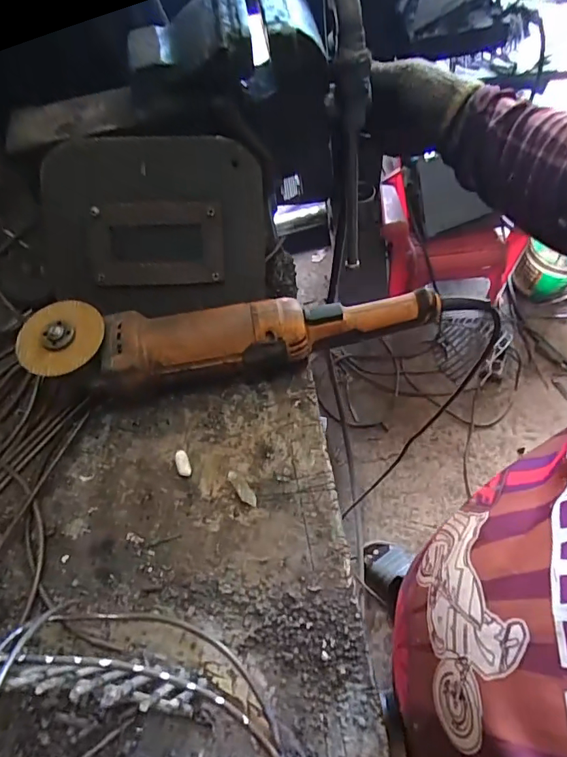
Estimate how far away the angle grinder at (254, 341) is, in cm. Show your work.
Endpoints: (18, 336), (433, 320)
Actual span ≈ 39.4 cm
Span in pixels = √((433 − 18)² + (336 − 320)²) = 415 px
Focal length ≈ 470 px
Depth = focal length × actual span ÷ span in pixels = 470 × 39.4 ÷ 415 = 44.6 cm
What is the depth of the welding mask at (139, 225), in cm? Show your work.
Endpoints: (42, 225), (265, 225)
Actual span ≈ 24.1 cm
Span in pixels = 265 − 42 = 223 px
Depth = focal length × actual span ÷ span in pixels = 470 × 24.1 ÷ 223 = 50.8 cm
